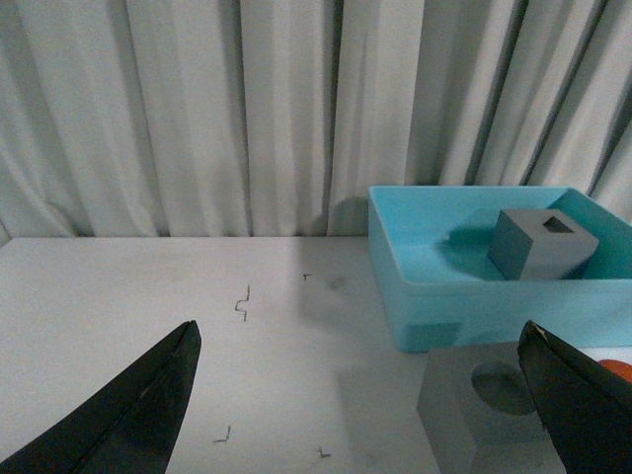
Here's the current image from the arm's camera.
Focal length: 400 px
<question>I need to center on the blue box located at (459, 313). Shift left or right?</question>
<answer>I'd say right.</answer>
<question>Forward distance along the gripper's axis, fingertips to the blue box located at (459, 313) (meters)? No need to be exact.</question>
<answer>Close to 0.23 m.</answer>
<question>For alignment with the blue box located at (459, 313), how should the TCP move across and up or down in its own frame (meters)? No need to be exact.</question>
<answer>You'd move 0.14 m to the right and 0.19 m down.</answer>
